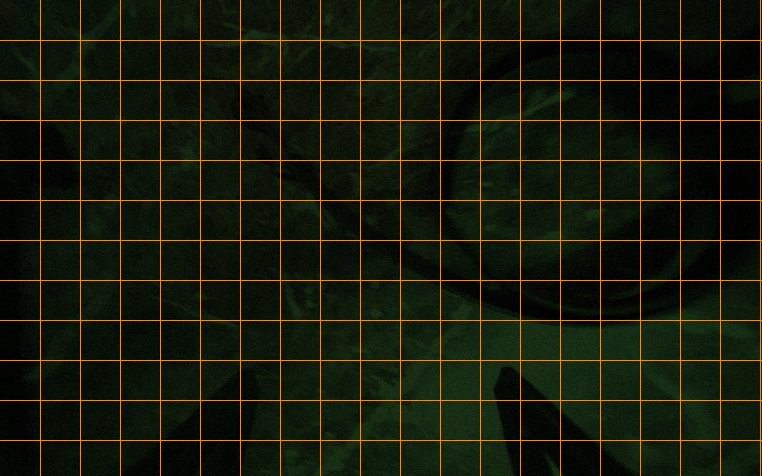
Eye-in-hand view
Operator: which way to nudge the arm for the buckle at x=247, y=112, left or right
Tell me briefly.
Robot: Confirmed: left.
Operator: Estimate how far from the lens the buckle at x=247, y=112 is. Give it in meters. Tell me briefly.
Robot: Estimated at 0.218 m.
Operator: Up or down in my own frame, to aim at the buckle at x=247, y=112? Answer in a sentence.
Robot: It's up.
